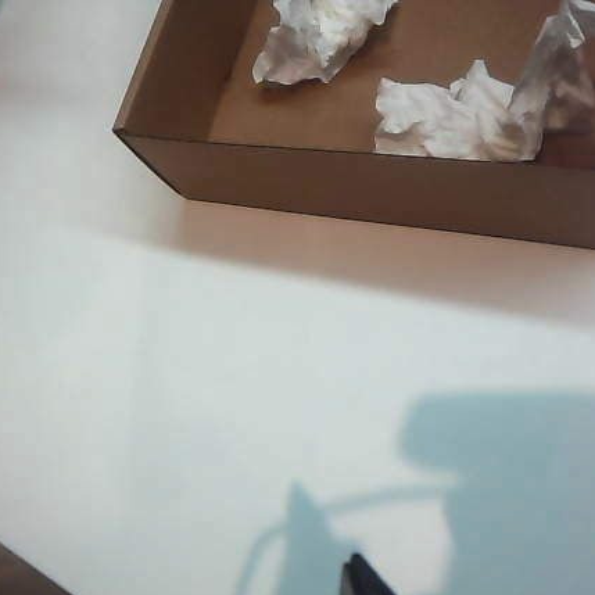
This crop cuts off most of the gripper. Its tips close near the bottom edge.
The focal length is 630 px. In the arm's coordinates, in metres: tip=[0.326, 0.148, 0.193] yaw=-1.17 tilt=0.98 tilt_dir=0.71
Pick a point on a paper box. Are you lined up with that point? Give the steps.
Paper box: at (368, 180)
Where the gripper would land if it went straight down: (390, 577)
Offset right in the picture ≈ 0.012 m, after correcting for the viewing angle (in raw pixels, the point is left of the landing spot)
Offset up in the picture ≈ 0.143 m
Picture right, in the arm's axes = (cos(yaw), sin(yaw)) = (cos(-1.17), sin(-1.17)) = (0.390, -0.921)
Picture up, in the arm's axes = (-sin(yaw), cos(yaw)) = (0.921, 0.390)
Move = offset right × picture right + offset up × picture up = 0.012 × (0.390, -0.921) + 0.143 × (0.921, 0.390) = (0.136, 0.045) m
New position = tip + move = (0.326, 0.148) + (0.136, 0.045) = (0.462, 0.193) m
Distance to move = √(0.136² + 0.045²) = 0.143 m
Lined up (within 0.02 m)? 0.143 ≥ 0.02, so no
